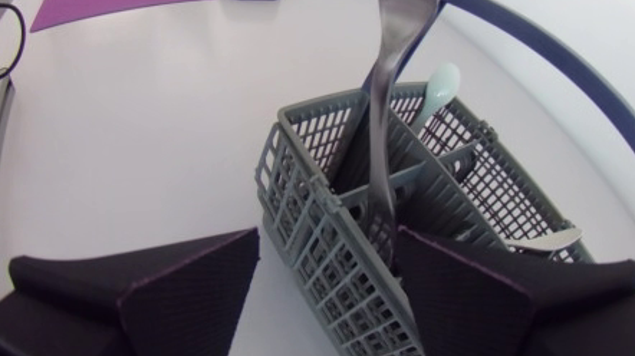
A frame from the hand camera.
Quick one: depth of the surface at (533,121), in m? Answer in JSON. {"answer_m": 0.516}
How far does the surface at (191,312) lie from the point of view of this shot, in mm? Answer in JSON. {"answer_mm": 66}
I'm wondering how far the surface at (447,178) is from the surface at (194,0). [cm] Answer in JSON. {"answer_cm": 51.4}
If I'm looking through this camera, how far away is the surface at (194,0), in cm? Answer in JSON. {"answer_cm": 47.7}
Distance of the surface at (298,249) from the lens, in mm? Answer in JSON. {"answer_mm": 212}
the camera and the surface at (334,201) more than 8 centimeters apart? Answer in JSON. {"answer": true}
